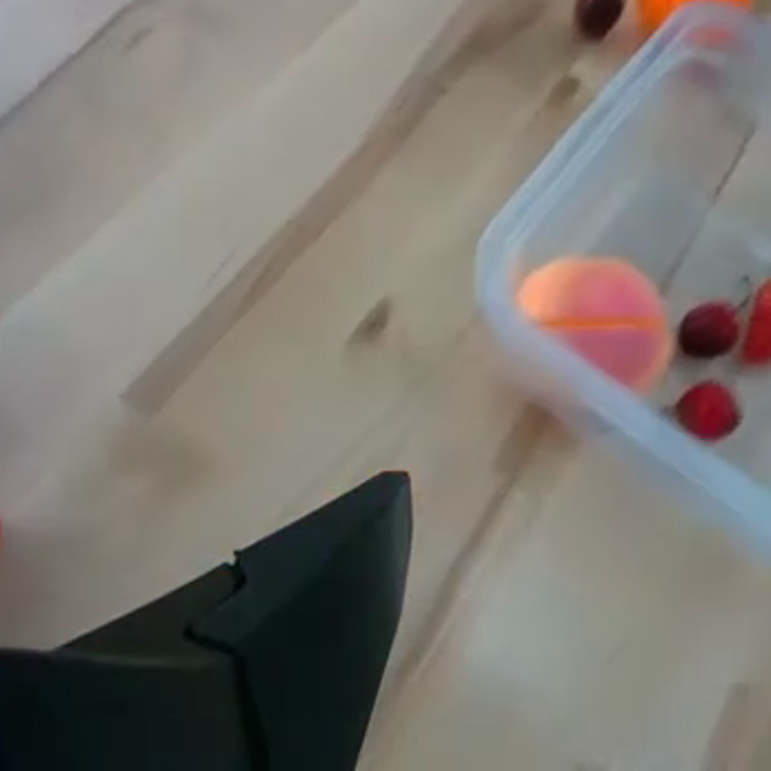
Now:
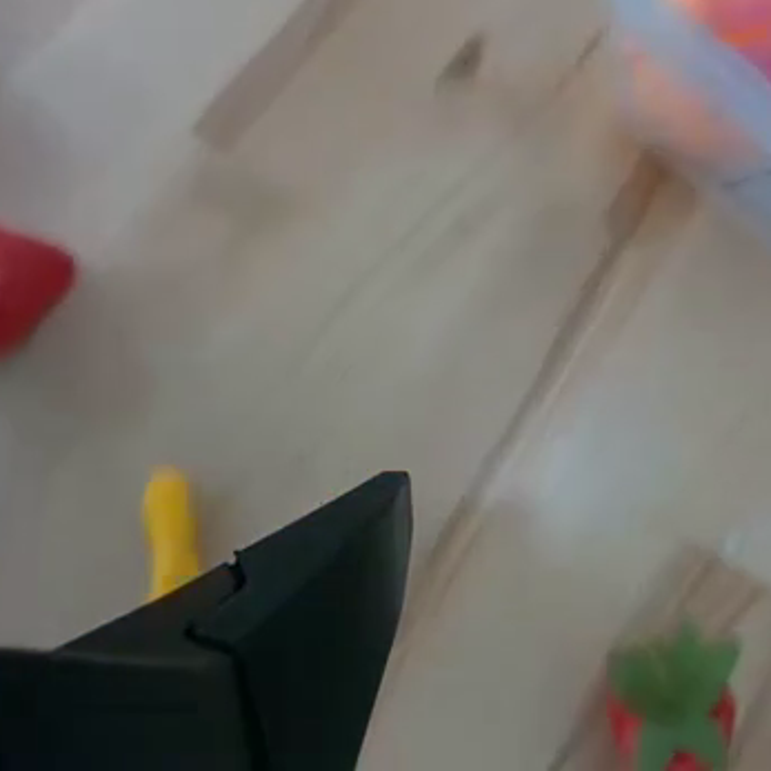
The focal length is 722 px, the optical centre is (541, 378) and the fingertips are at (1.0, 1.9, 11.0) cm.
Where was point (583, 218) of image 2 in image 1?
[475, 463]
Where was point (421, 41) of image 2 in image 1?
[334, 309]
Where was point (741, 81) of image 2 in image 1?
[583, 378]
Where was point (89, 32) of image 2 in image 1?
[38, 312]
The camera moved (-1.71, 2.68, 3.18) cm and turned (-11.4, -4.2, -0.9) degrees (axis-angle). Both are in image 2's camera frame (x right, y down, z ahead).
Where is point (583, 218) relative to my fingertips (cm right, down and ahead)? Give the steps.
Match in image 1: (475, 463)
Lens distortion: small
Without the rotation = (475, 463) rotated by (11.4, 4.2, 0.9) degrees = (528, 318)
Parallax in y = 318 - 218 = 100 px
Pixels from centre = 318 - 378 = -60 px
Depth = (focal length · move down - pixels from centre · move ahead) / parallax = (722 · 2.68 - (-60) · 3.18) / 100 = (1934.96 - (-190.8)) / 100 = 2125.76 / 100 = 21.3 cm
Right of the camera = (x - centre x) · depth / focal length = (583 - 541) · 21.3 / 722 = 1.2 cm
Down from the camera = (y - centre y) · depth / focal length = (218 - 378) · 21.3 / 722 = -4.7 cm
Offset = (right, down, depth) - fingertips = (1.2, -4.7, 21.3) - (1.0, 1.9, 11.0) = (0.2, -6.6, 10.3) cm
Between the fingers? no
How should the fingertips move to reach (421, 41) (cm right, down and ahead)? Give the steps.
Match in image 1: (334, 309)
Lens distortion: small
Without the rotation = (334, 309) rotated by (11.4, 4.2, 0.9) degrees = (386, 159)
Parallax in y = 159 - 41 = 118 px
Pixels from centre = 159 - 378 = -219 px
Depth = (focal length · move down - pixels from centre · move ahead) / parallax = (722 · 2.68 - (-219) · 3.18) / 118 = (1934.96 - (-696.42)) / 118 = 2631.38 / 118 = 22.3 cm
Right of the camera = (x - centre x) · depth / focal length = (421 - 541) · 22.3 / 722 = -3.7 cm
Down from the camera = (y - centre y) · depth / focal length = (41 - 378) · 22.3 / 722 = -10.4 cm
Offset = (right, down, depth) - fingertips = (-3.7, -10.4, 22.3) - (1.0, 1.9, 11.0) = (-4.7, -12.3, 11.3) cm
Between the fingers? no
